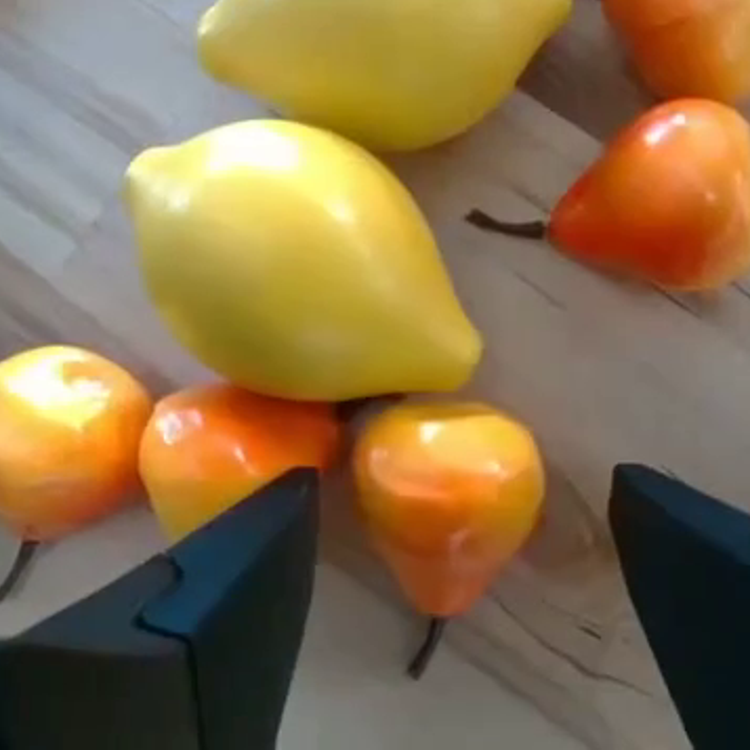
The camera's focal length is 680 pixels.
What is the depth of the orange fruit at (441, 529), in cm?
11.0
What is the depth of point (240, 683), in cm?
7.0
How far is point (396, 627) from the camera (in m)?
0.125
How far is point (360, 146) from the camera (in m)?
0.119
